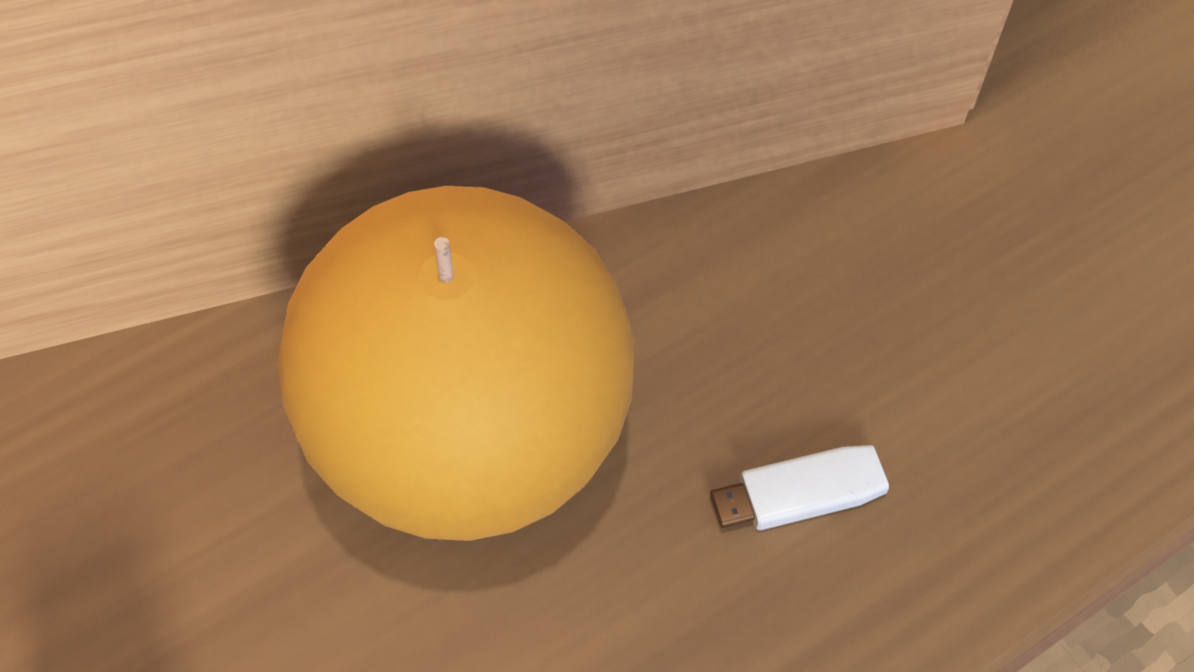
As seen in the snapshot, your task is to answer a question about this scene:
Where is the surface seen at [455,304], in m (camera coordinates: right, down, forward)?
(-0.024, -0.005, 0.251)

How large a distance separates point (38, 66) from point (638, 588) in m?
0.146

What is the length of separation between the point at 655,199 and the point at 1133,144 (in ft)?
0.373

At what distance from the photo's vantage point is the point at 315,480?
0.301 metres

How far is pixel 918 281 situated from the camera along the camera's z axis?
32.7 centimetres

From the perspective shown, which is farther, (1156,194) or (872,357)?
(1156,194)

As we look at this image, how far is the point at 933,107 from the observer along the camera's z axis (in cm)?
33.9

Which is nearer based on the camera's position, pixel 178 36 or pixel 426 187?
pixel 178 36

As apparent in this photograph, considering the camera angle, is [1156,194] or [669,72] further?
[1156,194]

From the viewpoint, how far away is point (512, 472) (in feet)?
0.837

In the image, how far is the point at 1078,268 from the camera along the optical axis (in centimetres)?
32.9

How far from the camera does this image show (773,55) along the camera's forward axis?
305 mm

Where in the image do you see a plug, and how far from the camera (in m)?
(802, 488), 0.296 m

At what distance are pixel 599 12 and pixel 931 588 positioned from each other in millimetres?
129

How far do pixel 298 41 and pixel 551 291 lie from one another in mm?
63

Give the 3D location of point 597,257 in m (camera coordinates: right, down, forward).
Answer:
(0.000, -0.015, 0.276)

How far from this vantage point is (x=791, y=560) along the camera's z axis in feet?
0.964

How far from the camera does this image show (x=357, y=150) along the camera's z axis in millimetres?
291
